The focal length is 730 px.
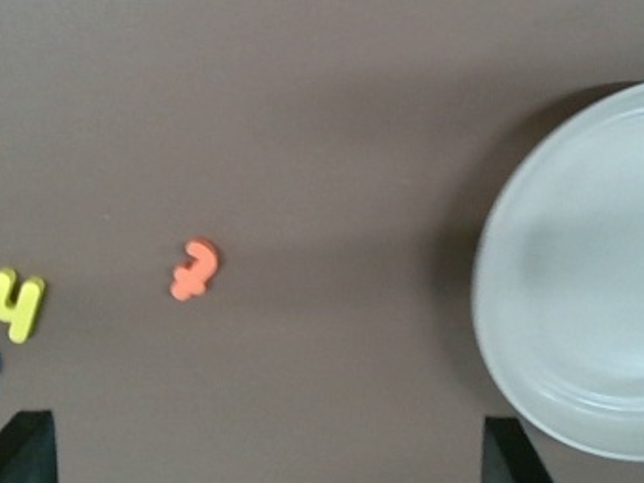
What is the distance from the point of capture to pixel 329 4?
0.32m

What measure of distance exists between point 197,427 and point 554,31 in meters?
0.27

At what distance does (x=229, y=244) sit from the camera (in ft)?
1.18

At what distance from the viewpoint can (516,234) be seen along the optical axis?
1.154ft

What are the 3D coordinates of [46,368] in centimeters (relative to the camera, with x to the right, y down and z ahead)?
(-14.1, 6.4, 38.1)

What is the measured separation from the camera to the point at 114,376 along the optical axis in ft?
1.26

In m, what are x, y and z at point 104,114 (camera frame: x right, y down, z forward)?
(-0.101, -0.060, 0.336)

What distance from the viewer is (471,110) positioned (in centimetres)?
34.1

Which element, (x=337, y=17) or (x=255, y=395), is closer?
(x=337, y=17)

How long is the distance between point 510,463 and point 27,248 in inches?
11.39

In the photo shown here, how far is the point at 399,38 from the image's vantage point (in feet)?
1.08

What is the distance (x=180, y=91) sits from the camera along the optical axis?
33.4cm

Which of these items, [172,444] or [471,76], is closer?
[471,76]

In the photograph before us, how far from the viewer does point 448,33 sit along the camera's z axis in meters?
0.33

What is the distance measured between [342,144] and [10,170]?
158 millimetres

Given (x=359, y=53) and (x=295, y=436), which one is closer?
(x=359, y=53)

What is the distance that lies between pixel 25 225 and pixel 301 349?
149 mm

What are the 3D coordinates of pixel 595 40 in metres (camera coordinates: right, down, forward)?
(0.128, -0.094, 0.332)

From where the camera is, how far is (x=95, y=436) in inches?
15.58

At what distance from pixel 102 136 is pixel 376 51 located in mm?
134

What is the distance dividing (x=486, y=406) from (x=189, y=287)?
0.17 meters

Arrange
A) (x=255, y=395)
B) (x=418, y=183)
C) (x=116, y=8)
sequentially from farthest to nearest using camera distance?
(x=255, y=395), (x=418, y=183), (x=116, y=8)

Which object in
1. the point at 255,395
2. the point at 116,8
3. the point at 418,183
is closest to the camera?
the point at 116,8
